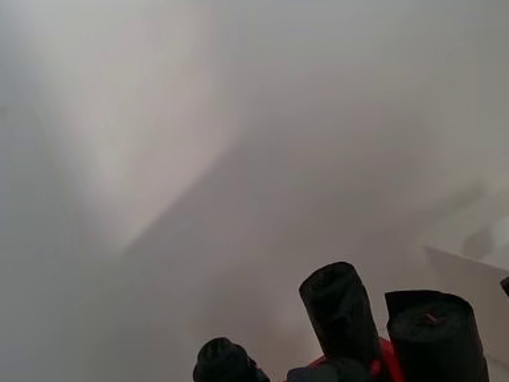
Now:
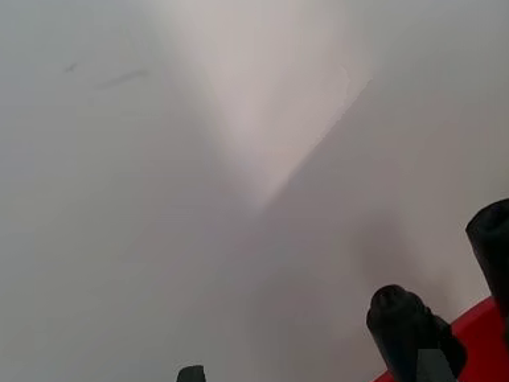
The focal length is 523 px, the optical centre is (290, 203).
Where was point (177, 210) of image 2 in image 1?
[26, 252]
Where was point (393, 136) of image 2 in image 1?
[255, 195]
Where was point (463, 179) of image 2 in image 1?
[320, 240]
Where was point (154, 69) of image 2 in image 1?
[15, 109]
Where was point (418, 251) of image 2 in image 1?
[273, 306]
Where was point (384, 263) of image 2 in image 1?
[238, 316]
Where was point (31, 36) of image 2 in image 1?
out of view
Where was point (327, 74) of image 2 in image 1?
[194, 131]
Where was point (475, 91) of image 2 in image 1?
[335, 160]
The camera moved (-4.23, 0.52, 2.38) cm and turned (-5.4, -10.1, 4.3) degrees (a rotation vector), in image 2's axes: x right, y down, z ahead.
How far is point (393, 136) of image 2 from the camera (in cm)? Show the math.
In image 1: (255, 195)
Lens distortion: small
Corrected for the turn = (255, 195) rotated by (5.4, 10.1, -4.3) degrees = (345, 144)
Shift in x = 345 − 393 = -48 px
Pixels from centre = 345 − 290 = 55 px
Depth = (focal length × move right − pixels from centre × move ahead) ÷ shift = (523 × (-4.23) − 55 × 2.38) ÷ (-48) = (-2212.29 − 130.9) ÷ (-48) = -2343.19 ÷ (-48) = 48.8 cm
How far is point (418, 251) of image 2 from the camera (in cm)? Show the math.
In image 1: (273, 306)
Lens distortion: small
Corrected for the turn = (273, 306) rotated by (5.4, 10.1, -4.3) degrees = (371, 254)
Shift in x = 371 − 418 = -47 px
Pixels from centre = 371 − 290 = 81 px
Depth = (focal length × move right − pixels from centre × move ahead) ÷ shift = (523 × (-4.23) − 81 × 2.38) ÷ (-47) = (-2212.29 − 192.78) ÷ (-47) = -2405.07 ÷ (-47) = 51.2 cm
